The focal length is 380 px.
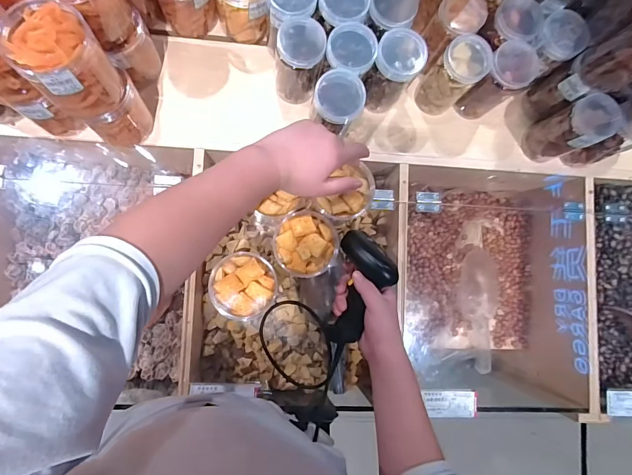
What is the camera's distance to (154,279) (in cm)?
29.4

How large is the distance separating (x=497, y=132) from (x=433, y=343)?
0.41 metres

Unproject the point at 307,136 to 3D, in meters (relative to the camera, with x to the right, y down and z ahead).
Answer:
(-0.011, -0.120, 0.451)

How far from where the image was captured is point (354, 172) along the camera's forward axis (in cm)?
51.6

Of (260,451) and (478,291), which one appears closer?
(260,451)

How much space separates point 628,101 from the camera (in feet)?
1.83

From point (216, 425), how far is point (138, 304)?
18.8cm

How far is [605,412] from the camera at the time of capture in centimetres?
63.3

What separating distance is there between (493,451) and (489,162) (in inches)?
74.58

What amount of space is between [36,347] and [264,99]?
1.603ft

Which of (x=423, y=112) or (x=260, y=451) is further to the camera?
(x=423, y=112)

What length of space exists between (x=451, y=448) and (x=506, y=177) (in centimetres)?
193.0

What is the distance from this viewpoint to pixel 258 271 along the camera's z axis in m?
0.48

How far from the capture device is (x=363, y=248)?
20.91 inches

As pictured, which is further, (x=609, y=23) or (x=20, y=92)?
(x=609, y=23)

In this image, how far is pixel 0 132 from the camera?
56.1cm

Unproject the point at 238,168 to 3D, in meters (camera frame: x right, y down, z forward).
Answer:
(-0.080, -0.072, 0.392)

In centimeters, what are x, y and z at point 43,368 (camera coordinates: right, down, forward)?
(-15.5, 7.4, 21.2)

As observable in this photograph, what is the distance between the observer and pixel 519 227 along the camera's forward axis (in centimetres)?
79.6

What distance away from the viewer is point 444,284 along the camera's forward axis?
2.505ft

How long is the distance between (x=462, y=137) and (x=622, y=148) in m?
0.23

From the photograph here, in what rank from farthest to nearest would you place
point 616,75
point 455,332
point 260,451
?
1. point 455,332
2. point 616,75
3. point 260,451

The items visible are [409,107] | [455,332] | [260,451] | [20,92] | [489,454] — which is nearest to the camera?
[260,451]
